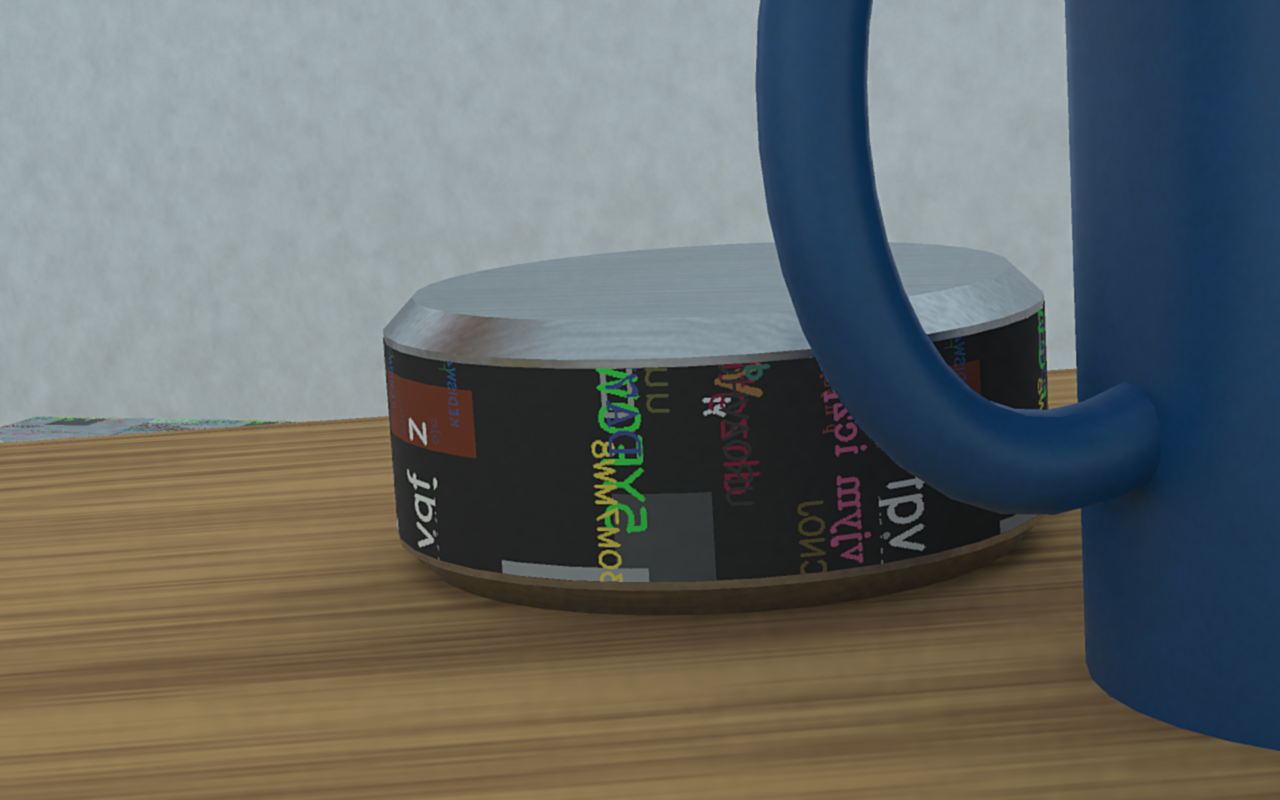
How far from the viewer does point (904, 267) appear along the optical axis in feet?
1.065

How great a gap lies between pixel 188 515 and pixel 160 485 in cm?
2.6

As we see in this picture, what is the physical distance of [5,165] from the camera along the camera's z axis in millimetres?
5124

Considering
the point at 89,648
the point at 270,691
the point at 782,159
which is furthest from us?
the point at 89,648

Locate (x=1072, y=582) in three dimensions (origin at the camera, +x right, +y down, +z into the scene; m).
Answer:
(0.051, 0.022, 0.300)

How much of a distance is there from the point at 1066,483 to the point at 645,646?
0.064 meters

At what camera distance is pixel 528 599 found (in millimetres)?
302

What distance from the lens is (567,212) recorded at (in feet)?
13.875

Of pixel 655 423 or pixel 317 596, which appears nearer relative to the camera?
pixel 655 423

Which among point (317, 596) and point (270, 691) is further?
point (317, 596)

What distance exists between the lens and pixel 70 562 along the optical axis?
0.344 metres

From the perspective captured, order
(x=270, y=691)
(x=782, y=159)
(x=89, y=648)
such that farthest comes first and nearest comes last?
(x=89, y=648) > (x=270, y=691) > (x=782, y=159)

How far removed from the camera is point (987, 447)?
0.762 feet

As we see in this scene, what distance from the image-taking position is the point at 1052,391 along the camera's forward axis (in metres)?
0.432

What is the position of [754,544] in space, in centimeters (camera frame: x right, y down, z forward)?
(1.3, 1.7, 29.0)

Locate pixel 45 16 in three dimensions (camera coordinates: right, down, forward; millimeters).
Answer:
(-1166, -752, 4970)

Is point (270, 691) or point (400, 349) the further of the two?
point (400, 349)

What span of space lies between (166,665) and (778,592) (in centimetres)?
7.0

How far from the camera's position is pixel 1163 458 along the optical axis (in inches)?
9.41

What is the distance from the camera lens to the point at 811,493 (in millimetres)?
290

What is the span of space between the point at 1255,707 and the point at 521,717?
73 mm

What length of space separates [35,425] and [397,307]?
2.669m

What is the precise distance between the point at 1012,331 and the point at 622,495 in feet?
0.173
